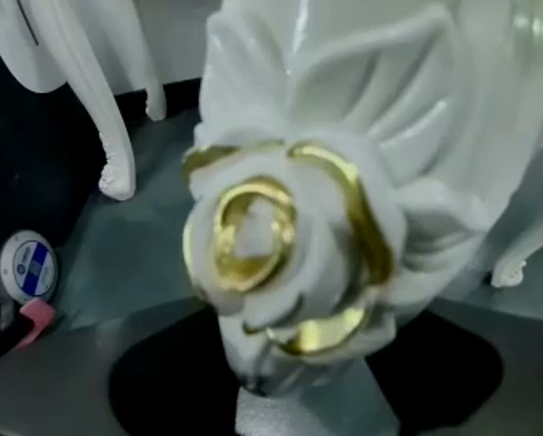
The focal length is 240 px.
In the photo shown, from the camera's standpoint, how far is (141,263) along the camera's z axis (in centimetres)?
41.8

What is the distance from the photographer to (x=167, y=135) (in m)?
0.650

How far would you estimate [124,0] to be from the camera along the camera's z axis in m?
0.459

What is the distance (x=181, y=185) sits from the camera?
0.519m

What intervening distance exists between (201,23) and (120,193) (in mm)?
551

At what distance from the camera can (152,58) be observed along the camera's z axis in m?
0.628

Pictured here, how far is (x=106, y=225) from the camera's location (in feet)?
1.530

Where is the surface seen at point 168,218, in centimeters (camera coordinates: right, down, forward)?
(-20.1, 0.6, 46.8)

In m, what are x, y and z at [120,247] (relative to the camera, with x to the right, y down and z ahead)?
(-0.286, 0.064, 0.438)

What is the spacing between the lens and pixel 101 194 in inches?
20.22

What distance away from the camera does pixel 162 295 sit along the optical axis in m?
0.385
